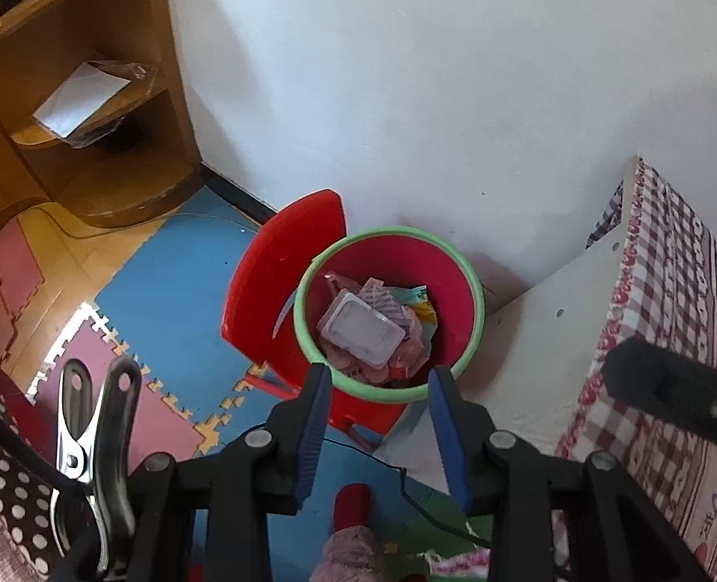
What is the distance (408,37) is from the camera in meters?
0.33

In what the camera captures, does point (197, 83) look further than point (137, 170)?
No

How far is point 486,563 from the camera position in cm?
12.4

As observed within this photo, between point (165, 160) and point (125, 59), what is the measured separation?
0.38 m

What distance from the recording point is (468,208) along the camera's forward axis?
50.5 cm

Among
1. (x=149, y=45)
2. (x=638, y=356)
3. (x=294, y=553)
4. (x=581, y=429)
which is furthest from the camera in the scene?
(x=294, y=553)

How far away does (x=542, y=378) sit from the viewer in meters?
0.33

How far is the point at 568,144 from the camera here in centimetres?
32.0

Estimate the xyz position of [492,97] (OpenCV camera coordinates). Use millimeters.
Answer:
(154, -227, 334)

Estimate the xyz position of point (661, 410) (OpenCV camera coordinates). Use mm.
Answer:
(81, 33, 61)

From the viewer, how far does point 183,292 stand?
891 millimetres

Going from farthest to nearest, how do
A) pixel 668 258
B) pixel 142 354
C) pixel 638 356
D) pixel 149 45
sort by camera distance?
pixel 142 354 > pixel 149 45 > pixel 668 258 > pixel 638 356

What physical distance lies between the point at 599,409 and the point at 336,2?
1.639 ft

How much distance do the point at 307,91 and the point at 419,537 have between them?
1.05 meters

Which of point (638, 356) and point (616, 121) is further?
point (616, 121)

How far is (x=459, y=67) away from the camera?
1.068 ft

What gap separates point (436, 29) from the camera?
29.9 centimetres

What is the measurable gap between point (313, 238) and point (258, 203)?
1.468ft

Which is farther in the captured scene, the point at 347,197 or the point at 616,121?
the point at 347,197

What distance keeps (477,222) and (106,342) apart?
39.49 inches

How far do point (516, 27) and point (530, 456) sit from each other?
375 mm

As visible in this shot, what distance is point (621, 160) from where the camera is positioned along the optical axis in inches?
11.21

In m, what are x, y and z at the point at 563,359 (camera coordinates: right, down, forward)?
(0.217, 0.074, 0.314)
